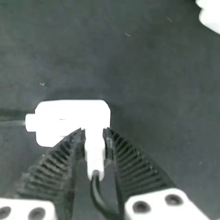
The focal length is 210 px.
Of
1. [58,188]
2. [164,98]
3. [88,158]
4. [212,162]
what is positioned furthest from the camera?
[212,162]

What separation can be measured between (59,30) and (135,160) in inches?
3.69

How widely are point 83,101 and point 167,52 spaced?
7.2 centimetres

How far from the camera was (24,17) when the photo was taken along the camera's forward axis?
0.423 feet

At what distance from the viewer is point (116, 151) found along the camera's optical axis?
4.35 inches

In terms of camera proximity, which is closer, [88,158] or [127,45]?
[88,158]

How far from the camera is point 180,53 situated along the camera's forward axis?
0.519ft

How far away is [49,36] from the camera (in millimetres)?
134

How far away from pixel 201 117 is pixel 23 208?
0.525 ft

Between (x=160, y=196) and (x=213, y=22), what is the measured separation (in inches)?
5.50

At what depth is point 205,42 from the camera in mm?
162

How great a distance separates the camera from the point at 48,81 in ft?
0.463

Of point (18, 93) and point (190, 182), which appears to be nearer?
point (18, 93)

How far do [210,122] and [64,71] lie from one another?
136 millimetres

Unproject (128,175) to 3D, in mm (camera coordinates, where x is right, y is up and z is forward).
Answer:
(8, -29, 93)

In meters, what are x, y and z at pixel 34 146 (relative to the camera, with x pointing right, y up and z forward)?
(-0.055, -0.026, 0.152)

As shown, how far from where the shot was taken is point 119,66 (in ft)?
0.484

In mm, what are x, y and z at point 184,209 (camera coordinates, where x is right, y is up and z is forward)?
(26, -35, 74)

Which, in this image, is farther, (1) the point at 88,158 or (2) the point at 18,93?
(2) the point at 18,93

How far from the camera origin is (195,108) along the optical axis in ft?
0.589

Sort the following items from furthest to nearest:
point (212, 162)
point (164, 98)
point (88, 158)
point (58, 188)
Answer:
point (212, 162) → point (164, 98) → point (88, 158) → point (58, 188)

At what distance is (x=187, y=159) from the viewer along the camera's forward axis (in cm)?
19.4

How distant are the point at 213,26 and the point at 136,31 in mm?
64
